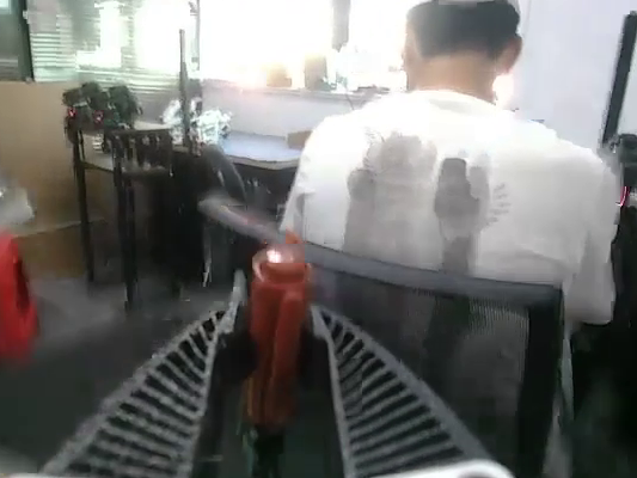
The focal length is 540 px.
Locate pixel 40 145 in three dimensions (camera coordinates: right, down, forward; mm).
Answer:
(-1108, -374, 2169)

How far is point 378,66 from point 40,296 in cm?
159.8

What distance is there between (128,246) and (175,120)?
0.51 m

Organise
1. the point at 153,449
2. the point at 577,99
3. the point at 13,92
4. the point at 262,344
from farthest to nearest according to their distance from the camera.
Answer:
the point at 13,92 > the point at 577,99 > the point at 262,344 > the point at 153,449

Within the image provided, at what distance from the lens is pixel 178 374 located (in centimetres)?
9.9

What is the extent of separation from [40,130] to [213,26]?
0.97 metres

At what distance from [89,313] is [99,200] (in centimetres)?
57.6

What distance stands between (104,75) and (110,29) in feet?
0.76

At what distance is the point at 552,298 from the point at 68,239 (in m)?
2.20

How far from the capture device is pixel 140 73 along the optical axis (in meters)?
2.80

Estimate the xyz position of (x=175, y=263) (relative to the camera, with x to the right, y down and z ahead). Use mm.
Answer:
(-591, 101, 2237)

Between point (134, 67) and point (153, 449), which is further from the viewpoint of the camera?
point (134, 67)

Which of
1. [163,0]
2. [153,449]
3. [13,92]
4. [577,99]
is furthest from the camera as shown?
[163,0]

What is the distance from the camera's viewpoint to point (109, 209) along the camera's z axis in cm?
236.6

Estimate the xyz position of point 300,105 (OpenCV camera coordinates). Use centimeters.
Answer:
(-7.9, -58.3, 237.3)

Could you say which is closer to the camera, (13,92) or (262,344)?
(262,344)

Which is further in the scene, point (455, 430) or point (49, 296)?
point (49, 296)

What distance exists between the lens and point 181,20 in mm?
2685

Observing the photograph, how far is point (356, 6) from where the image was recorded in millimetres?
2209

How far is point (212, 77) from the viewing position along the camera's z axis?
8.819 feet

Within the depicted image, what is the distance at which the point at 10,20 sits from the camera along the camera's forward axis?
7.956 feet

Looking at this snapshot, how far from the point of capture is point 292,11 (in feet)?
7.83

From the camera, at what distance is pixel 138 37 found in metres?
2.75
